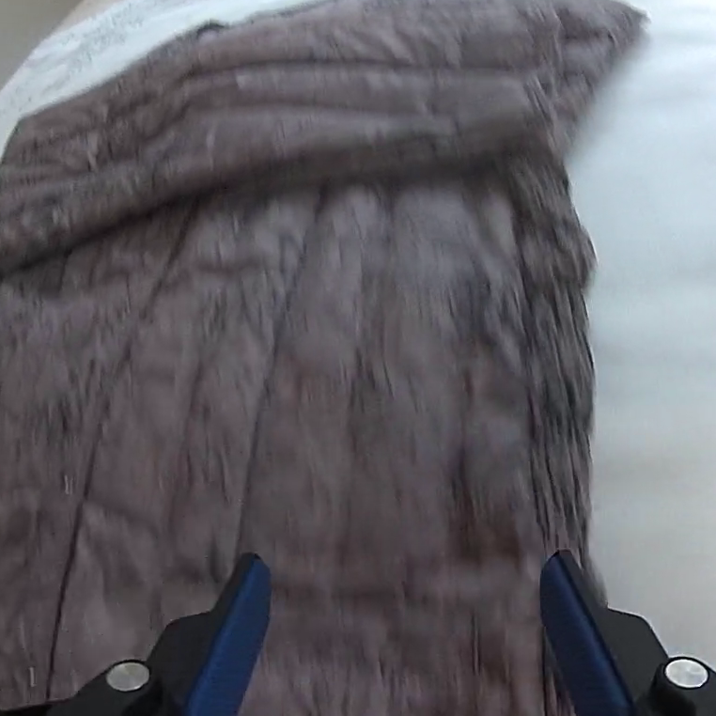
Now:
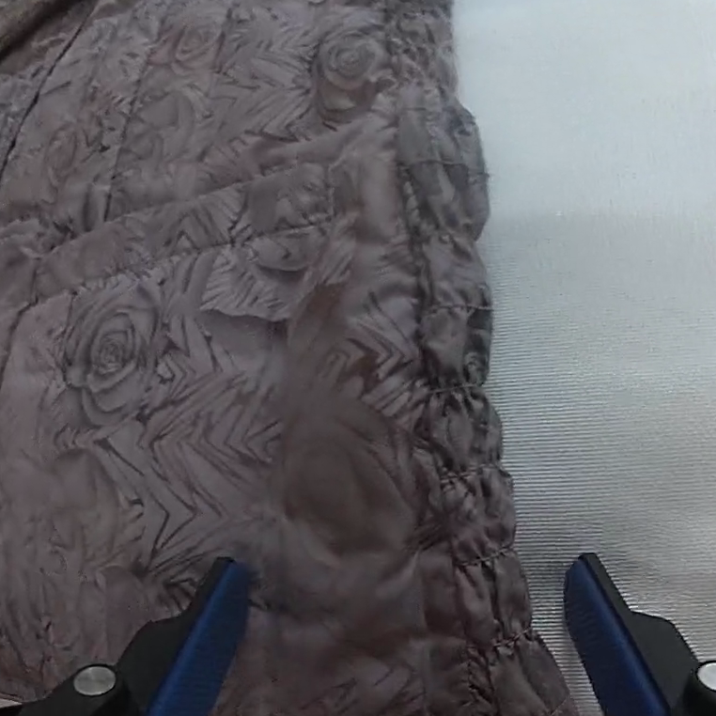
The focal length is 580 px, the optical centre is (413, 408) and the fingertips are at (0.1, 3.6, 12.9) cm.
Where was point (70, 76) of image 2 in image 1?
[172, 361]
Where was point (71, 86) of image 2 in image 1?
[176, 378]
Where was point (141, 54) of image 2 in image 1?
[258, 373]
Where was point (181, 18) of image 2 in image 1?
[303, 344]
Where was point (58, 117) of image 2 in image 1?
[163, 415]
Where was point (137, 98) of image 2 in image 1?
[259, 442]
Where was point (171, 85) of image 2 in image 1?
[299, 445]
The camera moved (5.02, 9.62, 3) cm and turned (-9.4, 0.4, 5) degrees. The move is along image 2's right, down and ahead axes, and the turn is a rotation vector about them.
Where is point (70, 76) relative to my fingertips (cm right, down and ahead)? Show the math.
Match in image 1: (172, 361)
Lens distortion: too large to triangulate
Depth ≈ 20.7 cm
Right of the camera ≈ -16.5 cm
Down from the camera ≈ -15.9 cm
From the fingertips = (right, down, depth) - fingertips = (-16.5, -15.9, 20.7) - (0.1, 3.6, 12.9) = (-16.6, -19.5, 7.8) cm
Between the fingers? no
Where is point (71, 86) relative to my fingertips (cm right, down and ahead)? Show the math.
Match in image 1: (176, 378)
Lens distortion: too large to triangulate
Depth ≈ 20.3 cm
Right of the camera ≈ -15.8 cm
Down from the camera ≈ -14.9 cm
From the fingertips = (right, down, depth) - fingertips = (-15.8, -14.9, 20.3) - (0.1, 3.6, 12.9) = (-15.9, -18.5, 7.4) cm
Between the fingers? no
